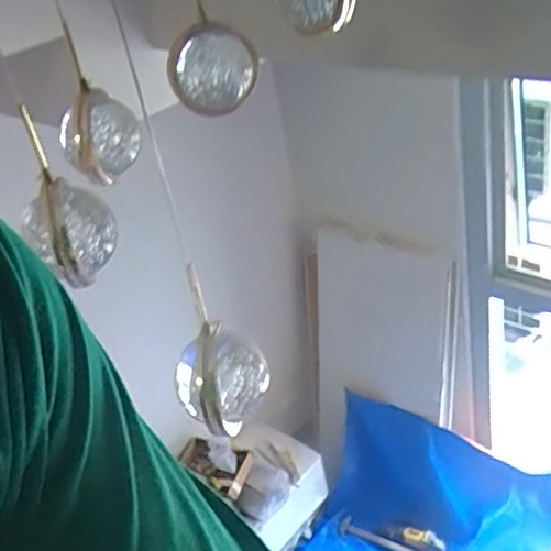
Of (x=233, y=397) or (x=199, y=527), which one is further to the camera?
(x=233, y=397)

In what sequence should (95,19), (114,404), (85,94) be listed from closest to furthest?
1. (114,404)
2. (85,94)
3. (95,19)

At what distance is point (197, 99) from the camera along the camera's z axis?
887 millimetres

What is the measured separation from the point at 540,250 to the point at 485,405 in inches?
25.77

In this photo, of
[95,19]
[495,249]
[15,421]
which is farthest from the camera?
[495,249]

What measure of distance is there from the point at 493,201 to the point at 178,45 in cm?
152.8

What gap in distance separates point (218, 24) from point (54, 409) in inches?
28.07

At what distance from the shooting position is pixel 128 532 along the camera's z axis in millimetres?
264

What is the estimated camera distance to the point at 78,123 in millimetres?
801

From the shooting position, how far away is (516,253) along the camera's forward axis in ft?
9.094

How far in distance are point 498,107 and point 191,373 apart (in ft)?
4.234

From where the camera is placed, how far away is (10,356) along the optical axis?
23.7 cm

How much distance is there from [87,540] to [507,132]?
1.767m

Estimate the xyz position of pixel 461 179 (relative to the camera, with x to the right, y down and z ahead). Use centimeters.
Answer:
(58.0, -29.8, 210.0)

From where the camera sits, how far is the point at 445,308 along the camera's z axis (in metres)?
2.589

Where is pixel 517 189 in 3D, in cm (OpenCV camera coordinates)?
(85.7, -30.3, 237.9)

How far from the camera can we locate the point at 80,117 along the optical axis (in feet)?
2.600

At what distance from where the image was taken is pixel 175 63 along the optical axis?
824 millimetres

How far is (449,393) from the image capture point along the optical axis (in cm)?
279.3

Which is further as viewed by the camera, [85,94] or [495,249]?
[495,249]

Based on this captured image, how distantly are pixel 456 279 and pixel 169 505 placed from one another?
231.7 centimetres

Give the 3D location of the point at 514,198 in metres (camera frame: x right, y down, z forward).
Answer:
(0.853, -0.275, 2.403)

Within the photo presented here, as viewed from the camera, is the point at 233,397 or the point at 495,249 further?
the point at 495,249
